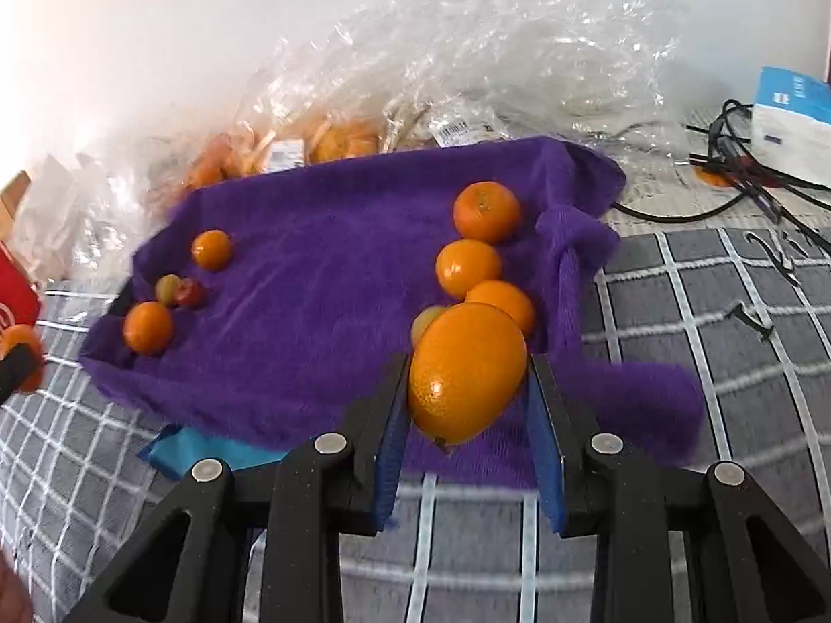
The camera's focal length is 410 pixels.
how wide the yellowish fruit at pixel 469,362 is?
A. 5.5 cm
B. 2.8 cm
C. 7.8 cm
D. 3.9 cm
D. 3.9 cm
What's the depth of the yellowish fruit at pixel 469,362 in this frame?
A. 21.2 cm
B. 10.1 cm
B. 10.1 cm
